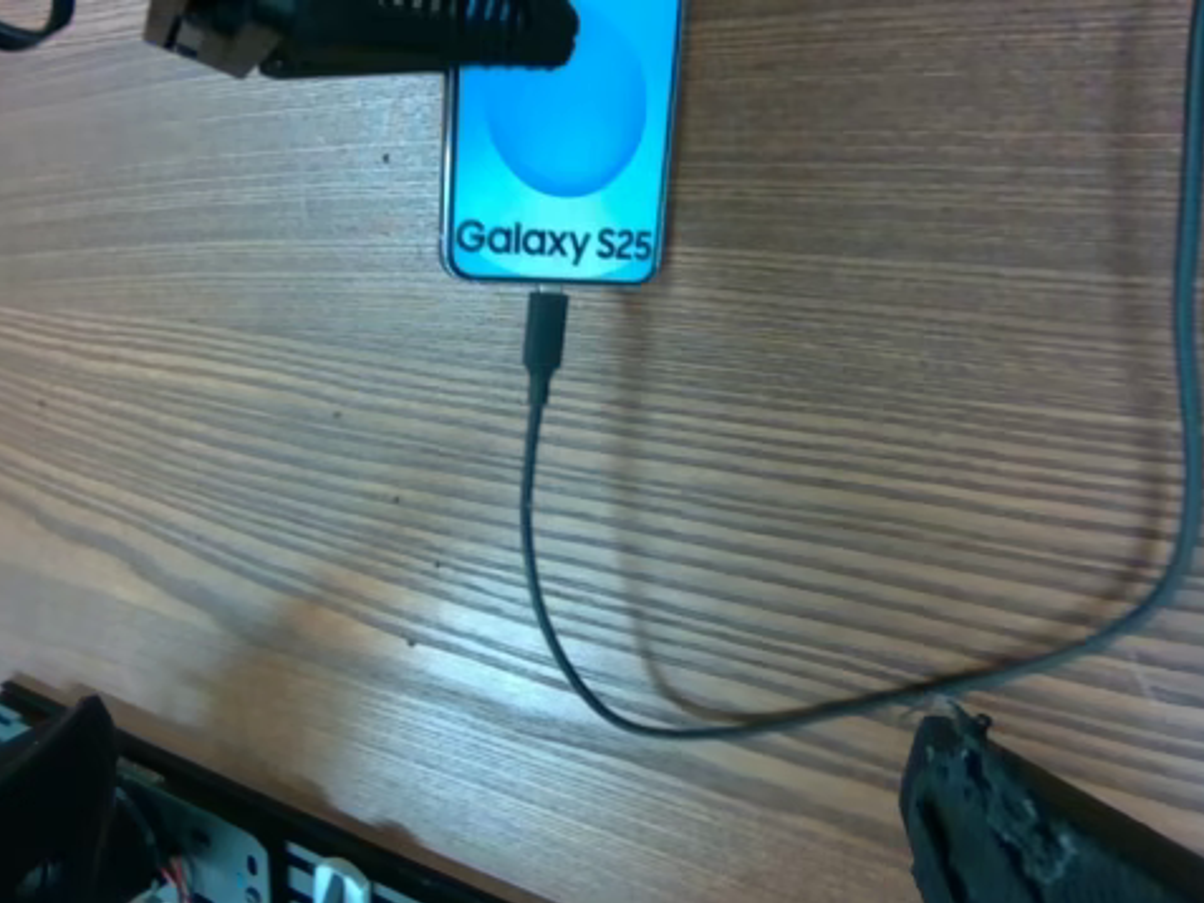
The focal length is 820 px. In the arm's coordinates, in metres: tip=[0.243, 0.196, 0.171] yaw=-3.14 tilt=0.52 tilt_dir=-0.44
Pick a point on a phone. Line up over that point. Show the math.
Phone: pixel (556, 165)
Going straight down, the gripper lands at: (784, 453)
Gap right in the picture ≈ -0.070 m
Gap up in the picture ≈ 0.086 m
Picture right, in the arm's axes = (cos(yaw), sin(yaw)) = (cos(-3.14), sin(-3.14)) = (-1.000, -0.002)
Picture up, in the arm's axes = (-sin(yaw), cos(yaw)) = (0.002, -1.000)
Move = gap right × picture right + gap up × picture up = -0.070 × (-1.000, -0.002) + 0.086 × (0.002, -1.000) = (0.070, -0.086) m
New position = tip + move = (0.243, 0.196) + (0.070, -0.086) = (0.313, 0.110) m
Length of the move = √(0.070² + (-0.086)²) = 0.111 m
Lined up already (within 0.02 m)? 0.111 ≥ 0.02, so no
